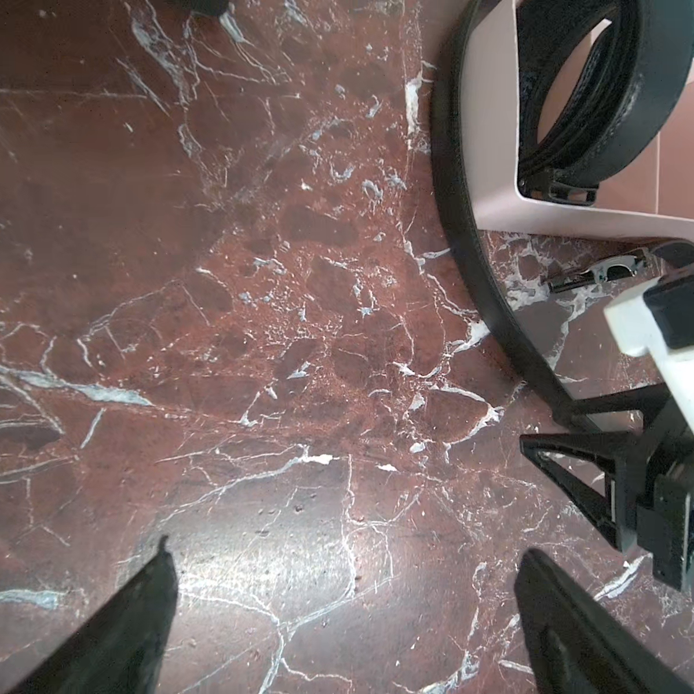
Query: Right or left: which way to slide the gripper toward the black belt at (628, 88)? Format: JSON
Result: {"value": "right"}
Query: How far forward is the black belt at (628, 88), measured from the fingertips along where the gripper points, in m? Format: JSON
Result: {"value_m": 0.150}
